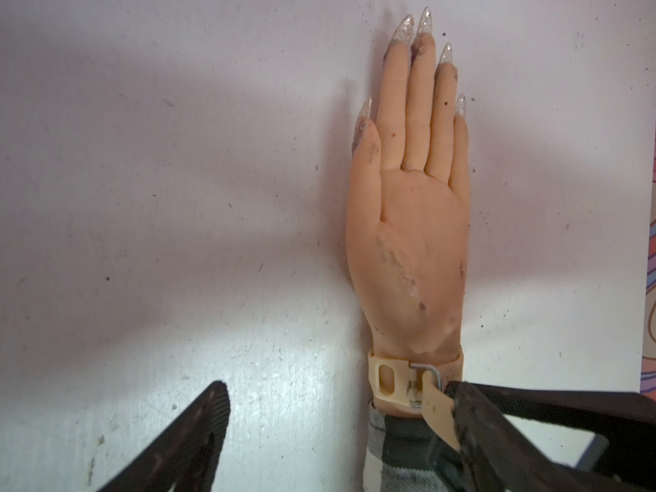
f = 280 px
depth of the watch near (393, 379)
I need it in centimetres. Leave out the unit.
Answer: 14.5
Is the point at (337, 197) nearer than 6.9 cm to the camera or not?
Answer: nope
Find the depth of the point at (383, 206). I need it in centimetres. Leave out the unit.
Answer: 14.1
